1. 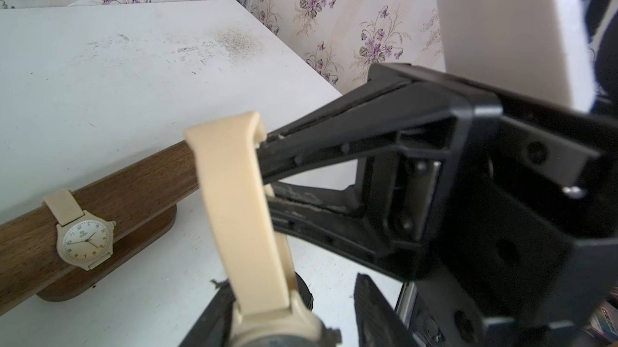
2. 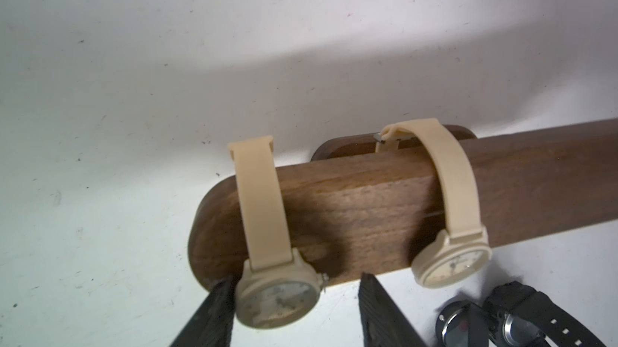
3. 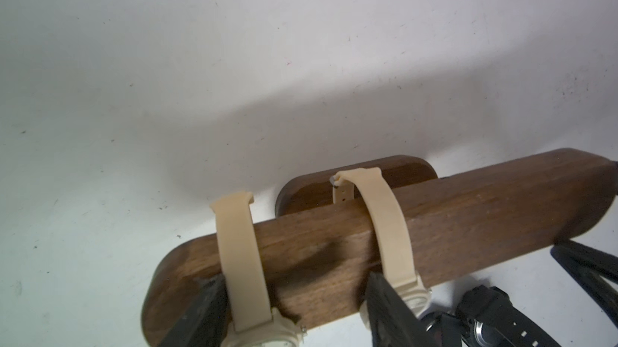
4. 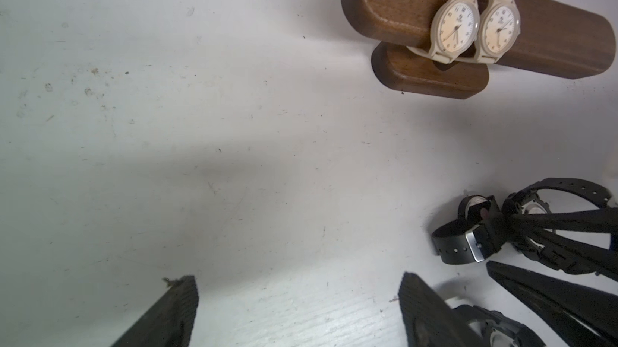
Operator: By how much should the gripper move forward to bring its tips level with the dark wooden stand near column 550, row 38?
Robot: Approx. 5.8 inches.
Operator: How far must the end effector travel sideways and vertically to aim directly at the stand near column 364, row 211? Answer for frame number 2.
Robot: 1.0 inches right, 0.9 inches up.
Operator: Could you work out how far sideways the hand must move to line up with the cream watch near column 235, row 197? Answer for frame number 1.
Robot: 0.6 inches left.
